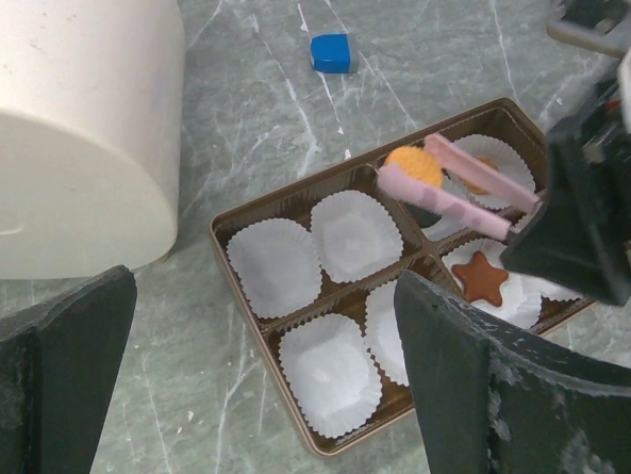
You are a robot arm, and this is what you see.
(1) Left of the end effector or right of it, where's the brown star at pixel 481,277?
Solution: right
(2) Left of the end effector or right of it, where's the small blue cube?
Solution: right
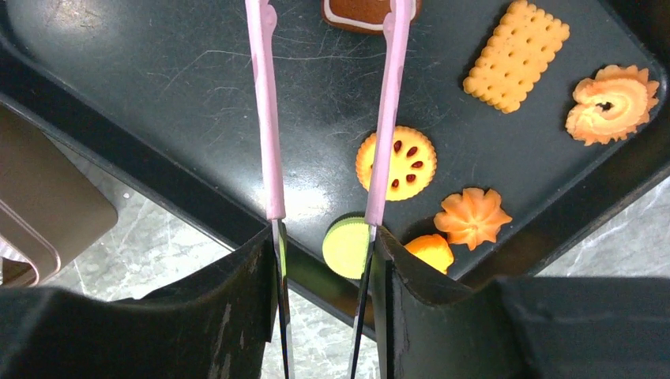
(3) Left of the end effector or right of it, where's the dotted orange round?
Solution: right
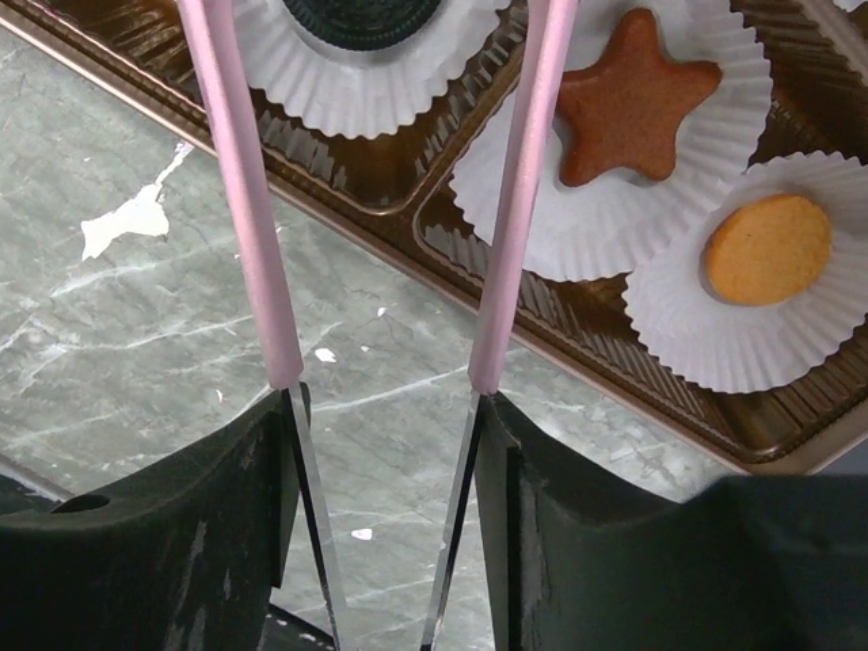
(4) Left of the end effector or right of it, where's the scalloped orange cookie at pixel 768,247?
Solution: right
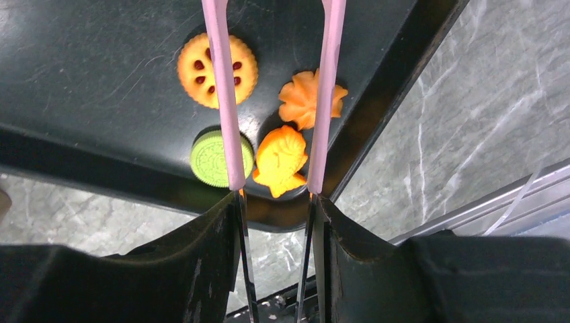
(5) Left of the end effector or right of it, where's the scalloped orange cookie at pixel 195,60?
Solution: left
